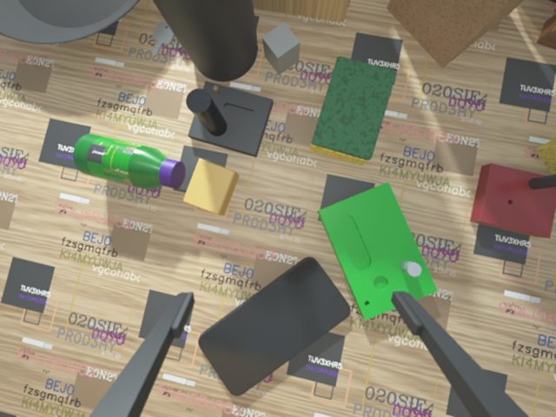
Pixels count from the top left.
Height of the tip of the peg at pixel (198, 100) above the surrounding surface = 5.7 cm
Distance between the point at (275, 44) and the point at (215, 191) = 16.8 cm
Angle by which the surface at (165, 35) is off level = 0 degrees
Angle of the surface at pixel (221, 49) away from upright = 1 degree
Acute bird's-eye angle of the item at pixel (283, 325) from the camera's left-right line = 36 degrees
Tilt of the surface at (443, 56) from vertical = 0 degrees
